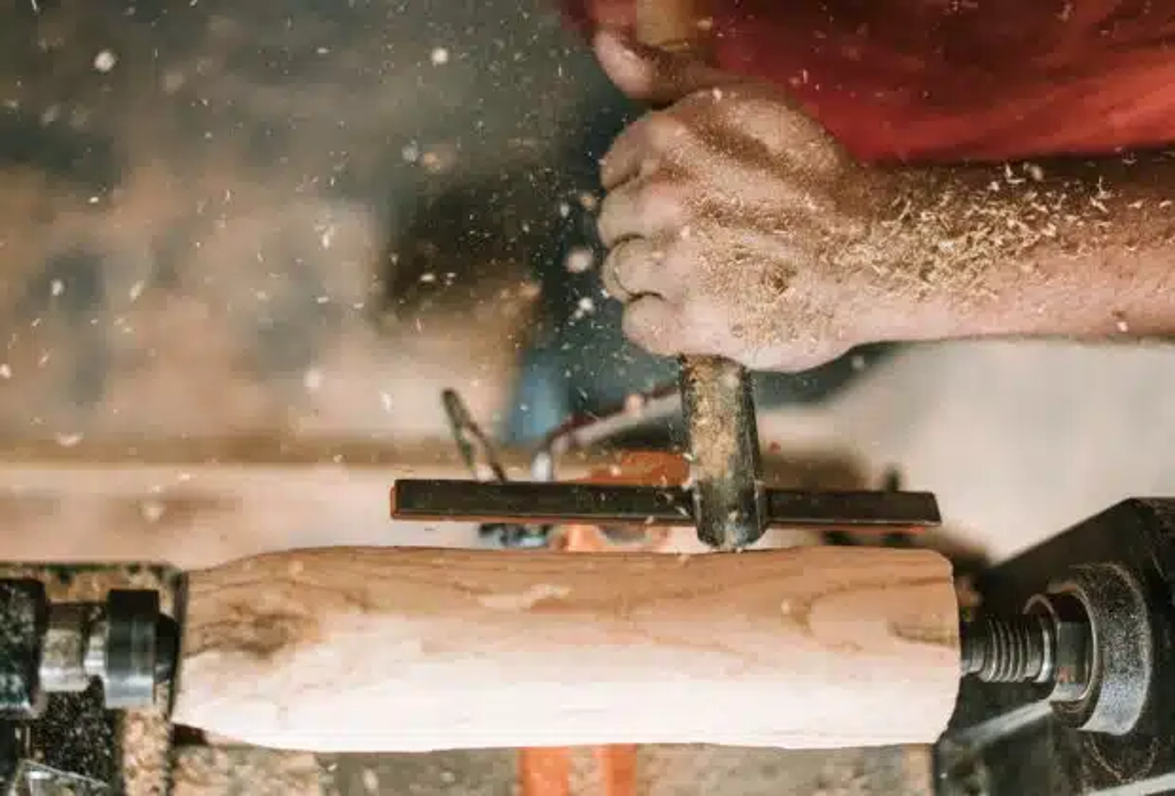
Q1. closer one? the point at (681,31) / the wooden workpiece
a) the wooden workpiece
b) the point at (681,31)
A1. a

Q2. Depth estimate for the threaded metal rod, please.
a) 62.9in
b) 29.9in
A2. b

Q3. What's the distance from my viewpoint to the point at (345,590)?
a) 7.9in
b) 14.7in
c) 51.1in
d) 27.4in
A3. d

